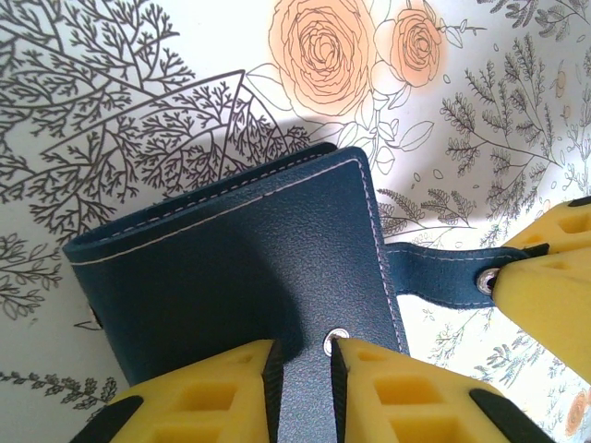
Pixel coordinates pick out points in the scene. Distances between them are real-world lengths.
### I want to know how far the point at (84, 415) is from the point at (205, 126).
2.9 inches.

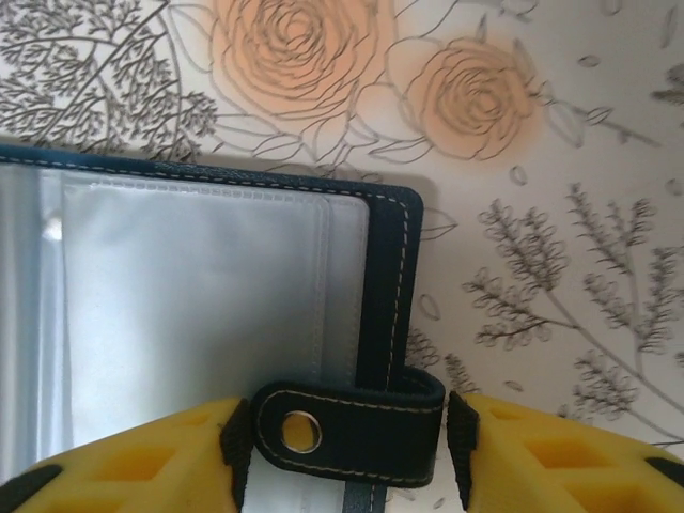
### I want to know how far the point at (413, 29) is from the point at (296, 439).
3.7 inches.

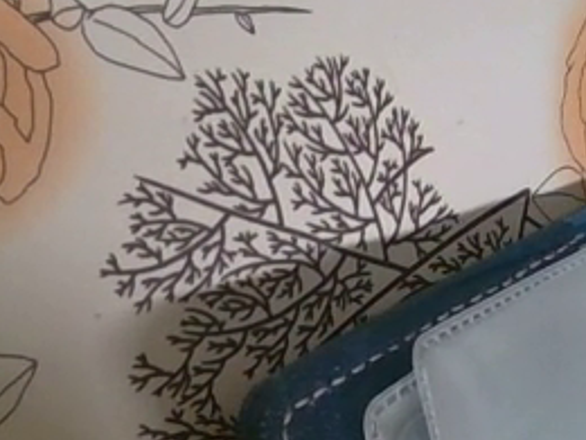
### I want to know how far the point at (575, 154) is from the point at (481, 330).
1.5 inches.

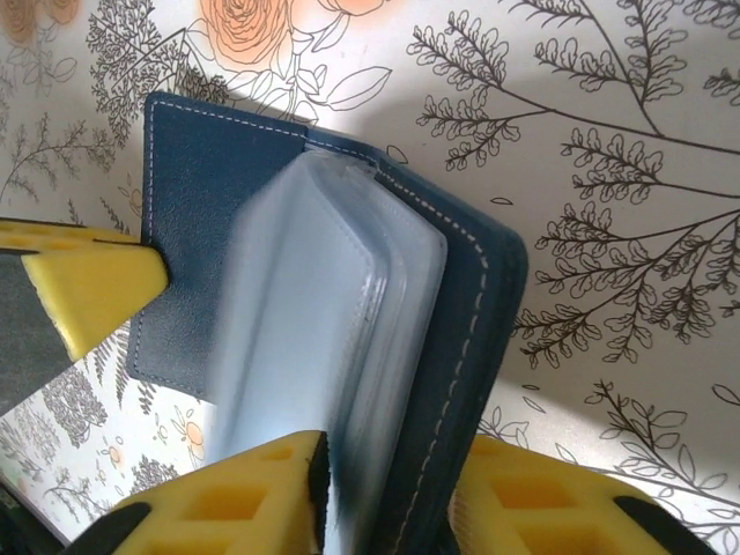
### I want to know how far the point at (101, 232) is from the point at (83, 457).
6.6 inches.

